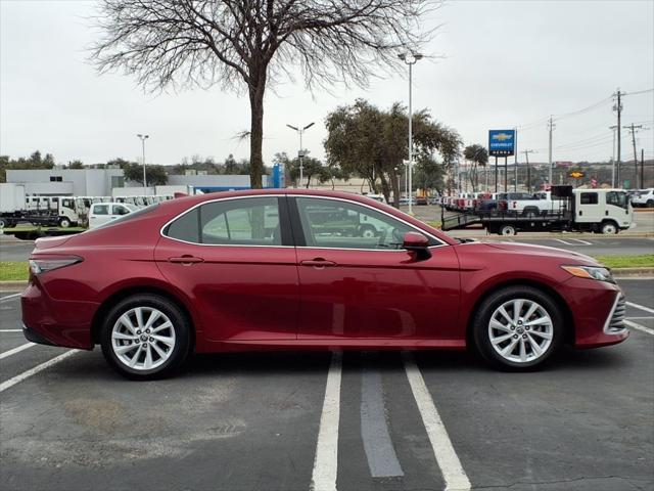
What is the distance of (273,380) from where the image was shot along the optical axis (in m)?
5.12

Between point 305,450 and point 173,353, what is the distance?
179 centimetres

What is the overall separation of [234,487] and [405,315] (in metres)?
2.22

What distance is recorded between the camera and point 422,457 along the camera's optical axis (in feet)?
11.6

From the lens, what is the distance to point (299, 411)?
4.34 metres

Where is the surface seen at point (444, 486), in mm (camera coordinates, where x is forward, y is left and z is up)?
(3188, -608, -1250)

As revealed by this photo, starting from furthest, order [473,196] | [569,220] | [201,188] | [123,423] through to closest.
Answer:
1. [201,188]
2. [473,196]
3. [569,220]
4. [123,423]

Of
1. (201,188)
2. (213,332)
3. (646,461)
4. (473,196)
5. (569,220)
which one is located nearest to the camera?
(646,461)

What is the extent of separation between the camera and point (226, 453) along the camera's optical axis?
144 inches

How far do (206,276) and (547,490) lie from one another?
2973 millimetres

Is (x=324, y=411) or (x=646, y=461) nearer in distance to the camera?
(x=646, y=461)

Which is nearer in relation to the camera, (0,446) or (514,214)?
(0,446)

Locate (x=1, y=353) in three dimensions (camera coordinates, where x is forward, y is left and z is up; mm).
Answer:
(6176, 3274, -1085)

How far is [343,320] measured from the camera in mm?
4996

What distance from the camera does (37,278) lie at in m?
5.12

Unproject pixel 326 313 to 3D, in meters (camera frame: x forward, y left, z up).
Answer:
(4.99, 0.00, -0.55)

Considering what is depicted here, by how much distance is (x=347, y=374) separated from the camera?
5.22 metres

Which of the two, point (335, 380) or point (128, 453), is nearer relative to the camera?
point (128, 453)

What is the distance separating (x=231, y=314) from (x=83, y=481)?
1909mm

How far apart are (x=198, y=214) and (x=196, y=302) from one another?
2.56ft

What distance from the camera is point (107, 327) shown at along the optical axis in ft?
16.4

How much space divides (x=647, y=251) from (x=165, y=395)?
1552 cm

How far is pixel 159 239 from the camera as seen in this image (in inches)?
202
